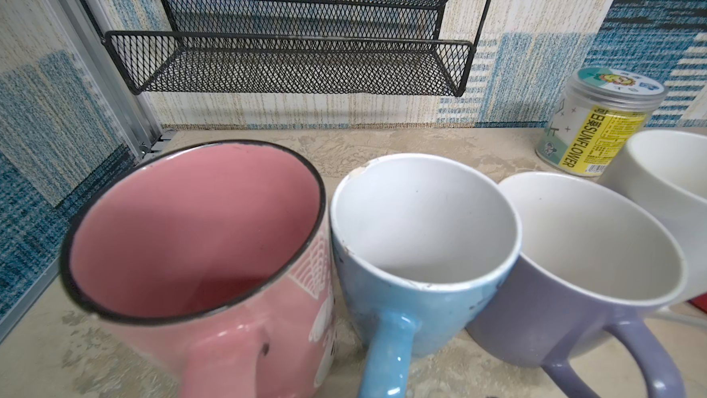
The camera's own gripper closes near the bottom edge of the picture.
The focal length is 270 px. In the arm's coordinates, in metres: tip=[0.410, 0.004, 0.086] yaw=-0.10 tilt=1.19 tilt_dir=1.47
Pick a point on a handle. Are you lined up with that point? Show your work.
Handle: at (384, 375)
Where the gripper would land if lowered straight down: (352, 388)
Offset right in the image ~ 0.011 m
Offset up in the image ~ 0.003 m
Image right, in the arm's axes = (cos(yaw), sin(yaw)) = (cos(-0.10), sin(-0.10)) = (0.995, -0.100)
Image up, in the arm's axes = (-sin(yaw), cos(yaw)) = (0.100, 0.995)
Move = offset right * image right + offset up * image up = 0.011 * (0.995, -0.100) + 0.003 * (0.100, 0.995) = (0.011, 0.002) m
Target = tip + move = (0.410, 0.004) + (0.011, 0.002) = (0.421, 0.006) m
Distance to move = sqrt(0.011**2 + 0.002**2) = 0.011 m
Lined up (within 0.02 m)? 0.011 < 0.02, so yes
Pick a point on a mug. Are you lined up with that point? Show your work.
Mug: at (425, 223)
Where the gripper would land if lowered straight down: (352, 388)
Offset right in the image ~ 0.043 m
Offset up in the image ~ 0.086 m
Image right, in the arm's axes = (cos(yaw), sin(yaw)) = (cos(-0.10), sin(-0.10)) = (0.995, -0.100)
Image up, in the arm's axes = (-sin(yaw), cos(yaw)) = (0.100, 0.995)
Move = offset right * image right + offset up * image up = 0.043 * (0.995, -0.100) + 0.086 * (0.100, 0.995) = (0.051, 0.081) m
Target = tip + move = (0.410, 0.004) + (0.051, 0.081) = (0.461, 0.085) m
Distance to move = sqrt(0.051**2 + 0.081**2) = 0.096 m
Lined up (within 0.02 m)? 0.096 >= 0.02, so no
